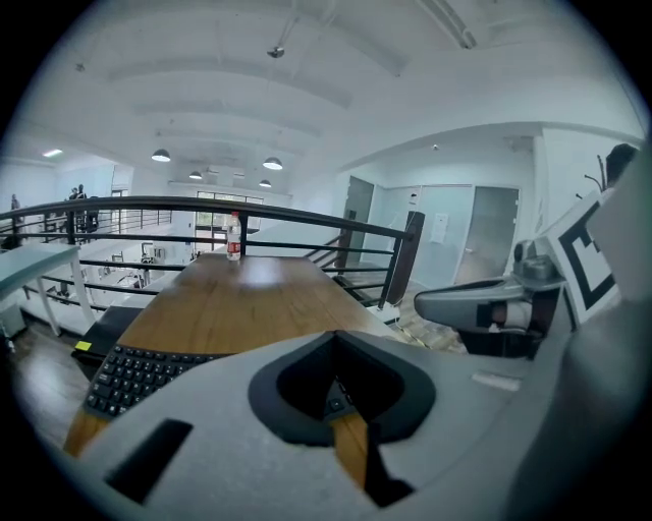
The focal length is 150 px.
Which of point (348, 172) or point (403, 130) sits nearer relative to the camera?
point (403, 130)

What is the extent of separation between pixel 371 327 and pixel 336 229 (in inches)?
101.60

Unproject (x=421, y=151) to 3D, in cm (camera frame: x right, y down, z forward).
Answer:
(229.4, -272.2, 303.6)

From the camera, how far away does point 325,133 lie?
3.53 metres

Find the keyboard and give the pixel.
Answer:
[133,371]

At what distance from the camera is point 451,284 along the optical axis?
2.74 metres

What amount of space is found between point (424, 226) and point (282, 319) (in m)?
3.91

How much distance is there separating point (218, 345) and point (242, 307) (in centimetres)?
13.6

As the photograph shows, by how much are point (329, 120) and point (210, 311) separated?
15.457ft

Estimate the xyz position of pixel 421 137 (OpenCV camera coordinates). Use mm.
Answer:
(1053, -1401, 1332)

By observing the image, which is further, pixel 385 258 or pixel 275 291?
pixel 385 258

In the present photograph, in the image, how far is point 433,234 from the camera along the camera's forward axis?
3114mm

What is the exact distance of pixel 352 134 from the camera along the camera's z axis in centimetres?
245.9

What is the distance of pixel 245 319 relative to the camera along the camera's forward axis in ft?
1.04

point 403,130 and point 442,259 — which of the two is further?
point 442,259

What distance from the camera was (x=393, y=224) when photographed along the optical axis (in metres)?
4.06

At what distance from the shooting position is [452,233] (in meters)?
2.73

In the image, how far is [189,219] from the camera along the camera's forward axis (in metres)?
5.82
